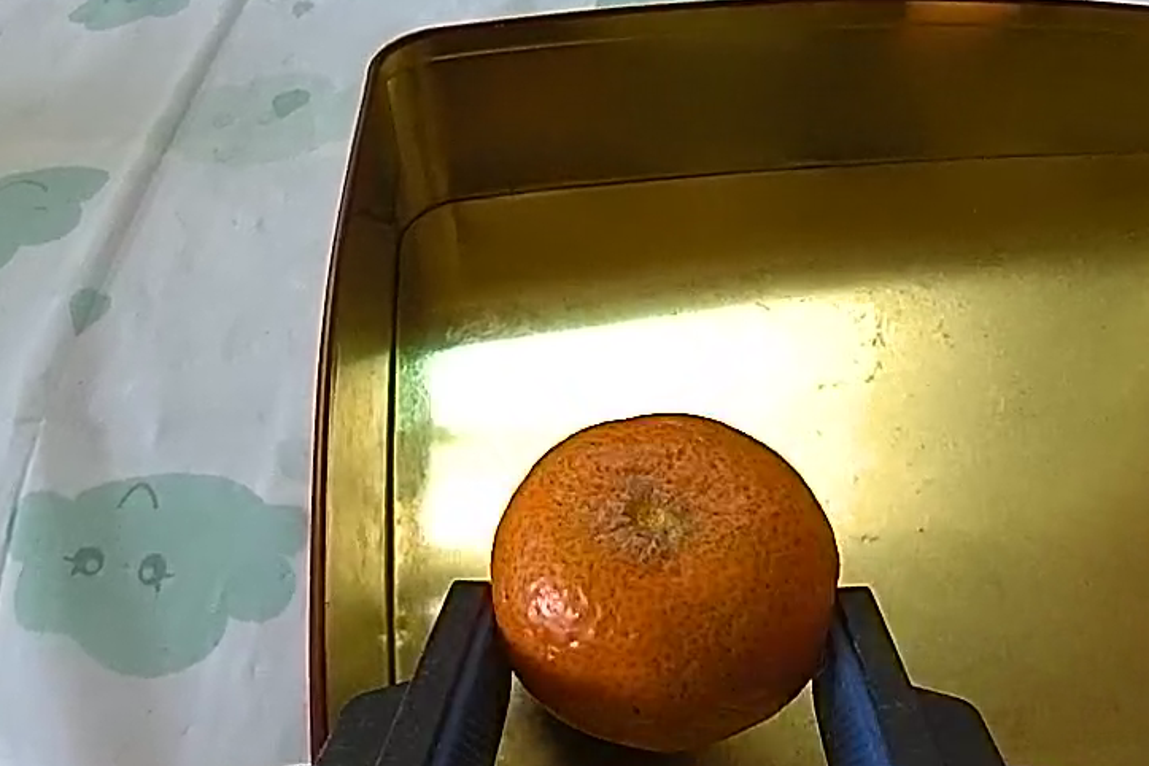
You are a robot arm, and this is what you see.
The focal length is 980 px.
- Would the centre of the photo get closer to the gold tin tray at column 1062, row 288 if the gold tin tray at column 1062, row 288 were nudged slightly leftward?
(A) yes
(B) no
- (A)
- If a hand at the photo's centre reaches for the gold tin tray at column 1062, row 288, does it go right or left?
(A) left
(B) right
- (B)
